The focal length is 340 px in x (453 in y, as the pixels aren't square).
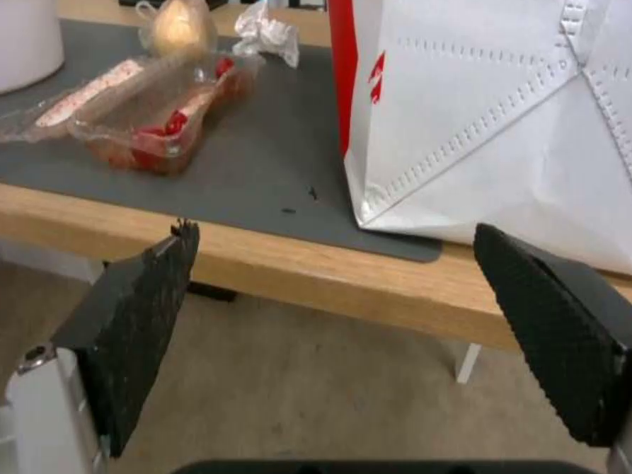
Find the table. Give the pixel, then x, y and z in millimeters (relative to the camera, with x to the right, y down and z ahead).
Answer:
(269, 264), at (-31, 13, 227)

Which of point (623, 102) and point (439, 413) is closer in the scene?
point (623, 102)

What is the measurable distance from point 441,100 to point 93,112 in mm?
275

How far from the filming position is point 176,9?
0.46m

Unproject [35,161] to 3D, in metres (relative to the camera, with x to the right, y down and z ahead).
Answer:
(-0.251, -0.051, 0.302)

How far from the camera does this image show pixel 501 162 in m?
0.20

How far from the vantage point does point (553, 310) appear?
0.09 metres

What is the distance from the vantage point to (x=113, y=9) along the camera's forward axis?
0.69 m

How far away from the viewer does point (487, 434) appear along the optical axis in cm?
99.0

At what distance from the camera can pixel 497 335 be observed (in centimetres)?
20.4

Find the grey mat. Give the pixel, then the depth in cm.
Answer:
[269,158], 32.2 cm

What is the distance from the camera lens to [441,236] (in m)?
0.23

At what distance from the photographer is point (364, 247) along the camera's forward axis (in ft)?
0.77

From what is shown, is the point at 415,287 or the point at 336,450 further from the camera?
the point at 336,450

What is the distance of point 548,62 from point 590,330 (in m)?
0.14

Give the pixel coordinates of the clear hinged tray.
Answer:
(150, 119)

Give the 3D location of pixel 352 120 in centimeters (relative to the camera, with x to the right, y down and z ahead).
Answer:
(2.5, -6.2, 24.2)

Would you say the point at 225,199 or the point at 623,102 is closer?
the point at 623,102

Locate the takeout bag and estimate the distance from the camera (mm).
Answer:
(512, 109), 188 mm

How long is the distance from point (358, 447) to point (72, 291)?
3.537 feet

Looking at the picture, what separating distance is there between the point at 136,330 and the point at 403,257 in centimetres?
17.6
